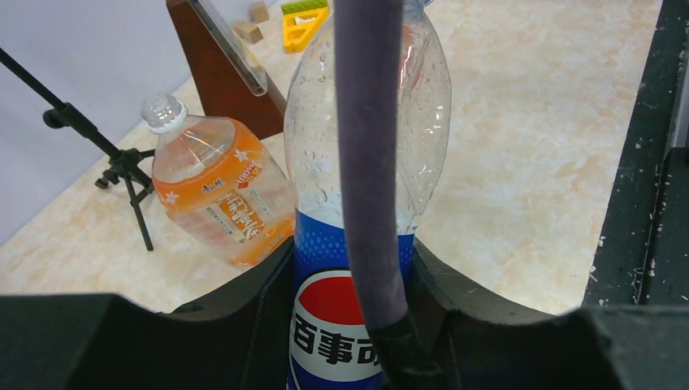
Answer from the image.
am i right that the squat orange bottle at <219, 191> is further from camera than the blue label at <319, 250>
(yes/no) Yes.
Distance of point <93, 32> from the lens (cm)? The camera is 53.5 cm from point <93, 32>.
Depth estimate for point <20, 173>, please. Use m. The depth is 0.512 m.
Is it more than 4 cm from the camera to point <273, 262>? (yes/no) Yes.
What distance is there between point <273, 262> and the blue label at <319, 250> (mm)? Just about 15 mm.
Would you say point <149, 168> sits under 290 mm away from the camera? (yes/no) No.
